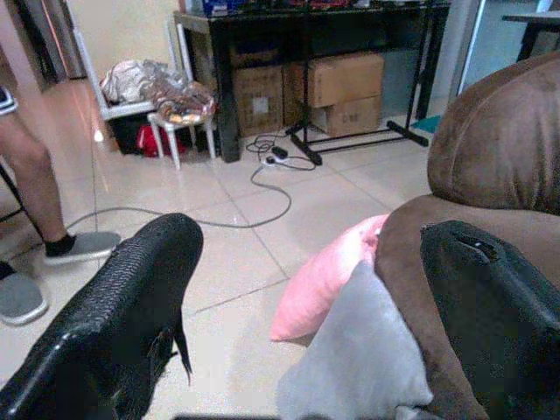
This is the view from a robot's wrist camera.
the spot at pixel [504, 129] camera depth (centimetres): 73.5
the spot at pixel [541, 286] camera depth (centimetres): 6.7
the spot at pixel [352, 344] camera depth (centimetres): 55.8
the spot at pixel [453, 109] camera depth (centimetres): 78.3
